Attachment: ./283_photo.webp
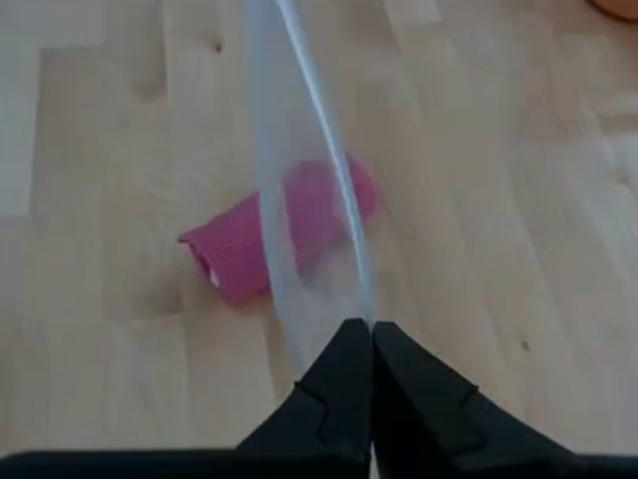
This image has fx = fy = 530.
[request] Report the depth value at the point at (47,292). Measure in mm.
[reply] 294 mm.
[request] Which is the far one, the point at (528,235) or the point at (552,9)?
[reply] The point at (552,9).
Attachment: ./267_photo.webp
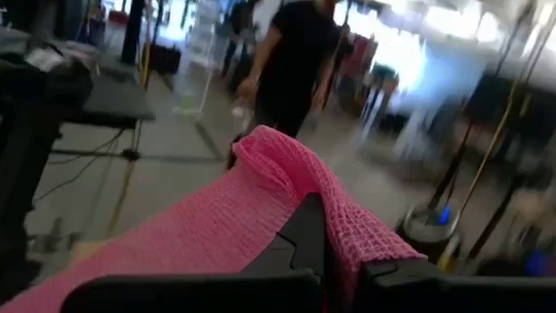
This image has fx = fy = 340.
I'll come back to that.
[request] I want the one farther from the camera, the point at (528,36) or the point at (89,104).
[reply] The point at (528,36).
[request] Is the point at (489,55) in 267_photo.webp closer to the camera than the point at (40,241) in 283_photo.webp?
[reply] Nope.
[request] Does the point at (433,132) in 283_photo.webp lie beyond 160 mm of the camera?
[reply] Yep.
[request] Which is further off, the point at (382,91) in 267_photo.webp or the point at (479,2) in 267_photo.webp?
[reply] The point at (382,91) in 267_photo.webp.
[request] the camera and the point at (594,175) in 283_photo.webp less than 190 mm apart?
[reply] Nope.
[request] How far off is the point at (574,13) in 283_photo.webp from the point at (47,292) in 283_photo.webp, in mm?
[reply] 448 mm.
